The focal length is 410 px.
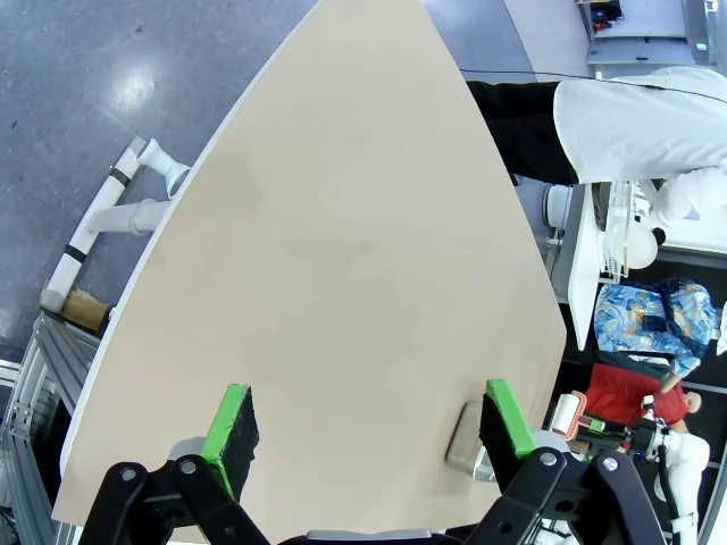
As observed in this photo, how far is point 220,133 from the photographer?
25.8cm

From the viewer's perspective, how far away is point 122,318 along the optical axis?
0.718 ft

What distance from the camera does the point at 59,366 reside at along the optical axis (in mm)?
445

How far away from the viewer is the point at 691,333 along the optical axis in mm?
1443

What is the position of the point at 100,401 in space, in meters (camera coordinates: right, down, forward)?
(-0.160, 0.075, 0.209)

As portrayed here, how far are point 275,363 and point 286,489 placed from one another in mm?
127

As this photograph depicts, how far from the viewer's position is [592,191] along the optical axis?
4.373ft

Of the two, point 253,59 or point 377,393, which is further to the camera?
point 253,59

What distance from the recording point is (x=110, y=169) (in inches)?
34.70

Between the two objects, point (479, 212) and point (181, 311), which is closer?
point (181, 311)

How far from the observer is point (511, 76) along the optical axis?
107.61 inches

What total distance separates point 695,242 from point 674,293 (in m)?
3.401

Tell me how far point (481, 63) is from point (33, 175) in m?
2.494

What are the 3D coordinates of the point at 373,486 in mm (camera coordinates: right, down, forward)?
(13, 245, 446)

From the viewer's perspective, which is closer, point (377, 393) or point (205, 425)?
point (205, 425)

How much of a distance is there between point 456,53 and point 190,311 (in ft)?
7.691

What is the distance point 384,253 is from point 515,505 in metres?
0.339

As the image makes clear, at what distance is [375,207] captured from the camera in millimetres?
389

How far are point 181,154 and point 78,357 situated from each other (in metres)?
0.714

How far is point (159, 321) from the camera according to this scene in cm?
23.8

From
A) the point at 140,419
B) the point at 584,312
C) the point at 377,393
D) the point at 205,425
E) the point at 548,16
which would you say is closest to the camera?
the point at 140,419

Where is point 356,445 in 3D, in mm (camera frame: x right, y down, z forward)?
(-7, 176, 411)

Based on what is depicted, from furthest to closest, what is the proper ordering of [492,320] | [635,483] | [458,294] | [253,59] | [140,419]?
[253,59], [492,320], [458,294], [140,419], [635,483]
